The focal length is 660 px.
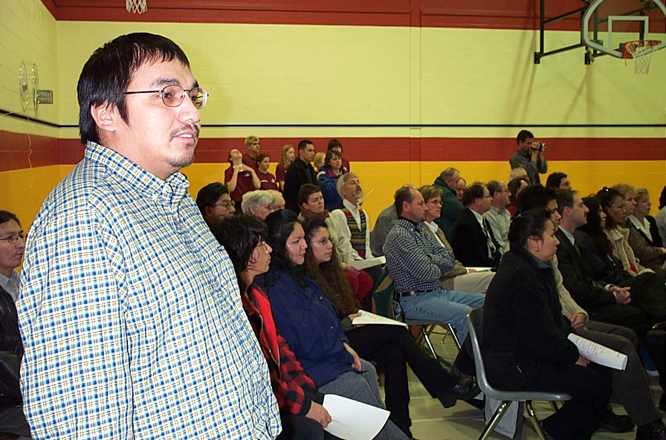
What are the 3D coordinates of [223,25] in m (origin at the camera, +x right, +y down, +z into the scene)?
(-1.39, -2.47, 8.39)

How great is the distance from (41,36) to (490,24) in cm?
574

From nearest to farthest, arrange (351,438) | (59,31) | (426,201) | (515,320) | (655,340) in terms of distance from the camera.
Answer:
(351,438) < (515,320) < (655,340) < (426,201) < (59,31)

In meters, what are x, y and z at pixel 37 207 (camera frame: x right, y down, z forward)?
(-2.76, -0.11, 6.17)

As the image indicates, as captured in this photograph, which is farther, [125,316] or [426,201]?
[426,201]

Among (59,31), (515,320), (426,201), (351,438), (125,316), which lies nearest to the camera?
(125,316)

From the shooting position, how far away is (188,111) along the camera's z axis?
1215 mm

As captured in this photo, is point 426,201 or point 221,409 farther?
point 426,201

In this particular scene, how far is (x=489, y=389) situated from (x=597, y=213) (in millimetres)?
2400

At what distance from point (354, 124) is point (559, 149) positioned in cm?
301

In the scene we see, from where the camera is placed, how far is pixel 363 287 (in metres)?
4.69

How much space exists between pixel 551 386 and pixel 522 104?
22.3 feet

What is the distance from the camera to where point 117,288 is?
103 centimetres

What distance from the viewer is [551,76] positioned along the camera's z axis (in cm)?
938

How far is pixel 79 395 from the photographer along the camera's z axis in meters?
0.99

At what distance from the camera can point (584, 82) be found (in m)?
9.45

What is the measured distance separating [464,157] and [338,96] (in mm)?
1955

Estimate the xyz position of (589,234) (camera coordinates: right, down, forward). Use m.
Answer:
(1.94, 0.11, 4.99)

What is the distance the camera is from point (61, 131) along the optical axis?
7.94 metres

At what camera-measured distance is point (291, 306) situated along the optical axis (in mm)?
3090

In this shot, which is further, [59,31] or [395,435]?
[59,31]

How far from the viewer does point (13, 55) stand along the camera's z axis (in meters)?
5.53

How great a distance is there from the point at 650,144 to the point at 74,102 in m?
7.95
